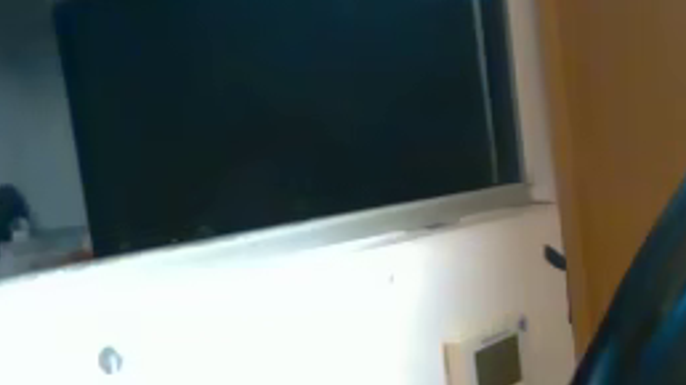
depth of pixel (x=490, y=221)
Answer in mm. Use a full sentence.
The depth at pixel (x=490, y=221) is 898 mm.

Is pixel (x=179, y=280) in excess of 1000 mm from the lens? Answer yes or no.
no

i need the depth for pixel (x=474, y=41)
Answer in mm. Use a full sentence.
The camera's distance to pixel (x=474, y=41) comes out to 975 mm.

Range to pixel (x=543, y=107)? Answer in mm. Use a full sentence.
Pixel (x=543, y=107) sits 994 mm from the camera.

What's the camera's distance to pixel (x=51, y=290)? Answer in mm. Use a full sentence.
The camera sees pixel (x=51, y=290) at a depth of 585 mm.

Looking at this photo, what's the depth of pixel (x=139, y=83)? Answer in mm. Use a full sentence.
The depth at pixel (x=139, y=83) is 673 mm.

Along the viewing direction, how far away is pixel (x=269, y=317)? Answer in mm. Use a full sentence.
The camera's distance to pixel (x=269, y=317) comes out to 679 mm.

Not the pixel distance, the real one: how far is pixel (x=269, y=317) from pixel (x=179, y=280)? Answer in mm. Use a full sentence.
The straight-line distance between pixel (x=269, y=317) and pixel (x=179, y=280) is 79 mm.

